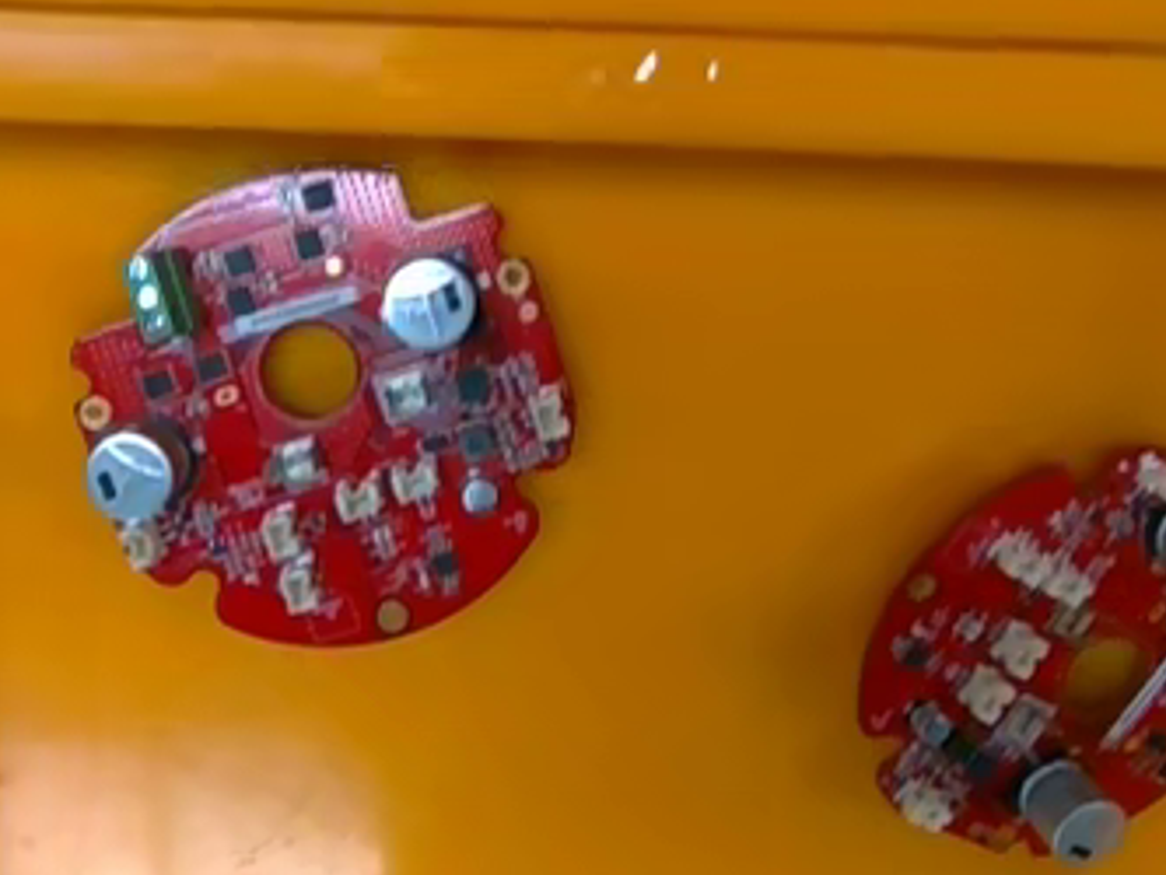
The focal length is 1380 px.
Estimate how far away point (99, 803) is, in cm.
30.0
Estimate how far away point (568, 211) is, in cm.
26.0
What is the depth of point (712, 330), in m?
0.266
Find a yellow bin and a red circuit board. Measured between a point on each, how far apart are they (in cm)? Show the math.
Yellow bin: pixel (859, 33), depth ≈ 18.9 cm
Red circuit board: pixel (372, 512), depth ≈ 26.2 cm
Gap across the image ≈ 10.1 cm
Depth gap = 26.2 − 18.9 = 7.3 cm
Distance = √(gap across the image² + depth gap²) = √(10.1² + 7.3²) = 12.5 cm
